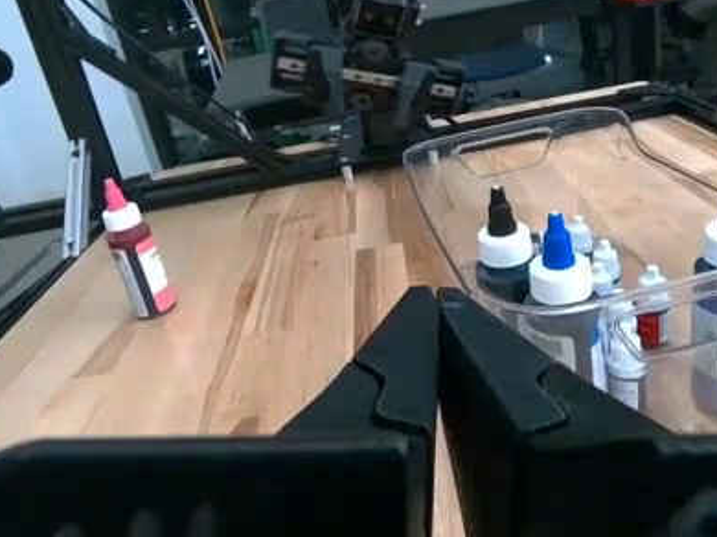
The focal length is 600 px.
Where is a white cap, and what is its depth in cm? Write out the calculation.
Pixel: (559, 287)
Endpoints: (529, 283), (591, 276)
Span in pixels = √((591 - 529)² + (283 - 276)²) = 62 px
Actual span ≈ 2.8 cm
Depth = focal length · actual span / span in pixels = 600 · 2.8 / 62 = 27.1 cm
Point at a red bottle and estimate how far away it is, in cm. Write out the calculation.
Pixel: (129, 234)
Endpoints: (107, 179), (159, 313)
Span in pixels = √((159 - 107)² + (313 - 179)²) = 144 px
Actual span ≈ 11.8 cm
Depth = focal length · actual span / span in pixels = 600 · 11.8 / 144 = 49.2 cm
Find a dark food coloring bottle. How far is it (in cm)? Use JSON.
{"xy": [506, 239], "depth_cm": 30.9}
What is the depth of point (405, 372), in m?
0.072
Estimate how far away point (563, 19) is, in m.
1.191
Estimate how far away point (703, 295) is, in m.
0.239
